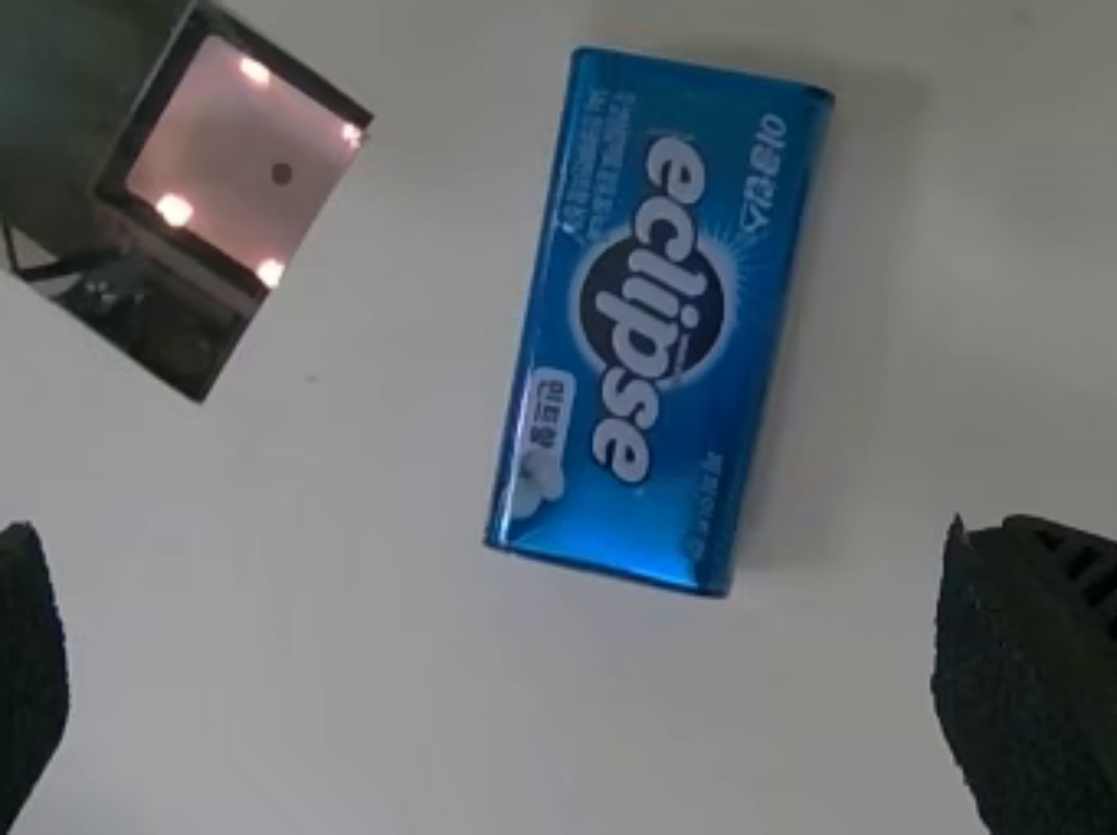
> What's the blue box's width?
roughly 3.5 centimetres
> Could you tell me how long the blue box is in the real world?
roughly 7.3 centimetres
